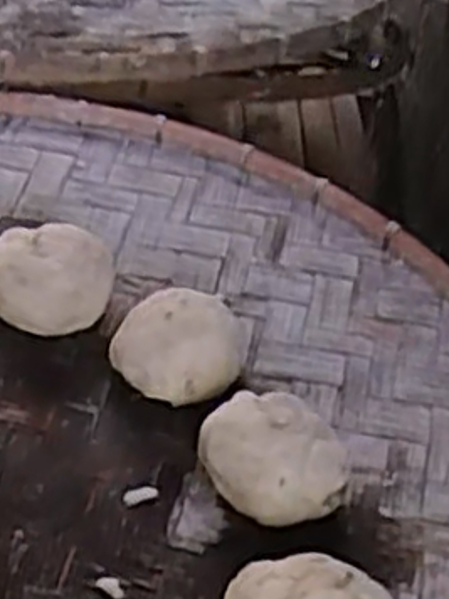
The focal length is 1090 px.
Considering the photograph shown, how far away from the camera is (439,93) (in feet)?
3.915

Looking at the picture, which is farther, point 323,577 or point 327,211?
point 327,211

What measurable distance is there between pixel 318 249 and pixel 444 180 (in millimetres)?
504

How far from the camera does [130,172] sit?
2.495ft

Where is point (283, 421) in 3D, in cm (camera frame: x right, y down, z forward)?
(3.0, 6.3, 56.5)

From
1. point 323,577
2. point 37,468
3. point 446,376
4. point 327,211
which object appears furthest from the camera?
point 327,211

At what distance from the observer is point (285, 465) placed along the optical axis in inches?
21.39

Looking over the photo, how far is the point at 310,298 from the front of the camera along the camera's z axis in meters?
0.698

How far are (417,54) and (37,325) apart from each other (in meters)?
0.705

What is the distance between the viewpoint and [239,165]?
30.15 inches

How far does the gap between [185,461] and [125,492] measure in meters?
0.039

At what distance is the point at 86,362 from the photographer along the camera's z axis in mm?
647

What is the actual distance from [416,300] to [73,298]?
22.0cm

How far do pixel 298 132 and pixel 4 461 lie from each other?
0.801 meters

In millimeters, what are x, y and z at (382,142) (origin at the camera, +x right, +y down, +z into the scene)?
(188, -188, 1343)

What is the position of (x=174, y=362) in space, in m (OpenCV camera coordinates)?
(-0.028, 0.035, 0.609)

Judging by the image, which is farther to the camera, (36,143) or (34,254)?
(36,143)

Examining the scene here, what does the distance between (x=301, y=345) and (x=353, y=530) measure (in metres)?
0.133

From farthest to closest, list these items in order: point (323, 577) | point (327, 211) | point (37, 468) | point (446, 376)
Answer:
1. point (327, 211)
2. point (446, 376)
3. point (37, 468)
4. point (323, 577)

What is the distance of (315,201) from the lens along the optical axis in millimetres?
748

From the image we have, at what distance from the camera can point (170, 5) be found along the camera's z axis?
3.118 ft

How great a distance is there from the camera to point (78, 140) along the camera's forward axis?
0.775m

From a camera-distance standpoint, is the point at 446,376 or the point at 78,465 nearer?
the point at 78,465
